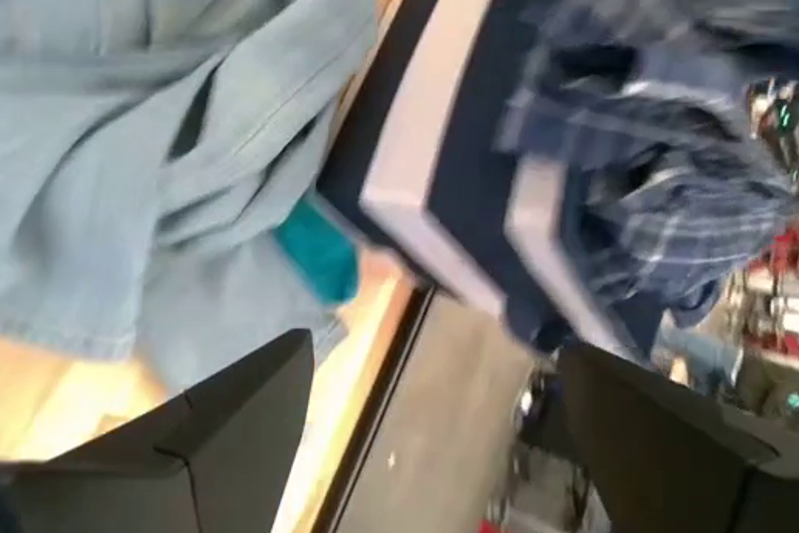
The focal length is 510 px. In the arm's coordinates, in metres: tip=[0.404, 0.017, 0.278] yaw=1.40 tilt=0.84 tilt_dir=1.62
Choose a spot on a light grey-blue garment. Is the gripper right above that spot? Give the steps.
Light grey-blue garment: at (75, 233)
Spot straight below the gripper: (96, 259)
Error right in the image ≈ -0.007 m
Error up in the image ≈ 0.013 m
Image right, in the arm's axes = (cos(yaw), sin(yaw)) = (cos(1.40), sin(1.40)) = (0.170, 0.985)
Image up, in the arm's axes = (-sin(yaw), cos(yaw)) = (-0.985, 0.170)
Move = error right × image right + error up × image up = -0.007 × (0.170, 0.985) + 0.013 × (-0.985, 0.170) = (-0.014, -0.005) m
Target = tip + move = (0.404, 0.017) + (-0.014, -0.005) = (0.390, 0.012) m
Length of the move = √((-0.014)² + (-0.005)²) = 0.015 m
Lined up (within 0.02 m)? 0.015 < 0.02, so yes
